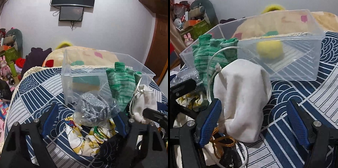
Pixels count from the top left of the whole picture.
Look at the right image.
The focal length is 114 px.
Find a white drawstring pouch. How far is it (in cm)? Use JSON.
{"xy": [242, 98], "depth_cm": 10.5}
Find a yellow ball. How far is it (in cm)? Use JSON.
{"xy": [269, 48], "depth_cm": 13.5}
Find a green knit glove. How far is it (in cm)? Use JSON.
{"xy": [214, 55], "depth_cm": 12.7}
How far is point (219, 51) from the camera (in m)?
0.128
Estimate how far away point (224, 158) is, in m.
0.097
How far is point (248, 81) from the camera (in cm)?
10.5
